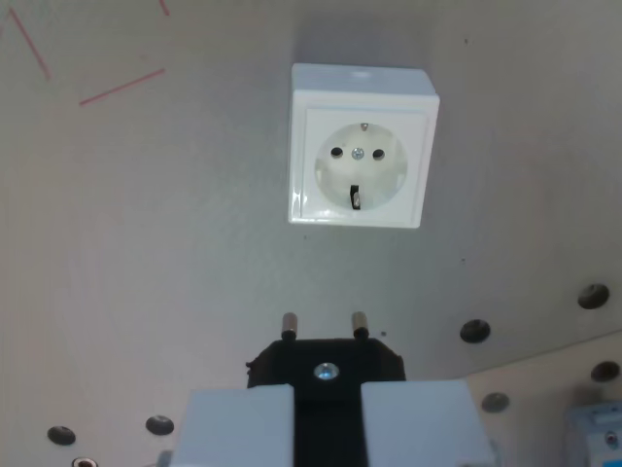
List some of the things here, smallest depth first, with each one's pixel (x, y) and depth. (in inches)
- white power socket: [361, 141], 10.3 in
- white plastic device: [593, 433], 14.1 in

